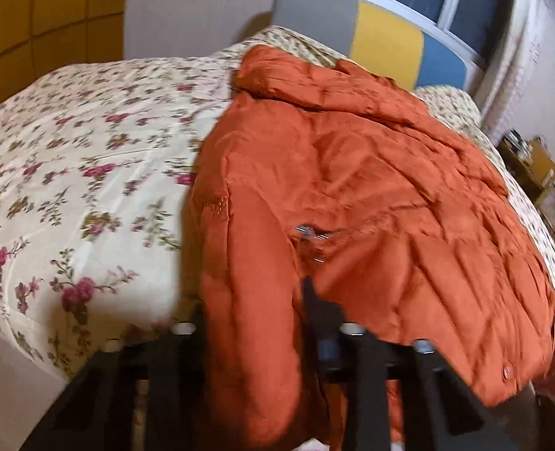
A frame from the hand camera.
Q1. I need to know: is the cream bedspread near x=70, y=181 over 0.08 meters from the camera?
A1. yes

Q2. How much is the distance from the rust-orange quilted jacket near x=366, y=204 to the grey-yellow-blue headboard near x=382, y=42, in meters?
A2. 1.180

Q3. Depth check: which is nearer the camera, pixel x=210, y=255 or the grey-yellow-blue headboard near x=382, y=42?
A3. pixel x=210, y=255

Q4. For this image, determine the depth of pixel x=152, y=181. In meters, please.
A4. 0.175

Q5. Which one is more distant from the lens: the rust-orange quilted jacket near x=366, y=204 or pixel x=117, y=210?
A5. rust-orange quilted jacket near x=366, y=204

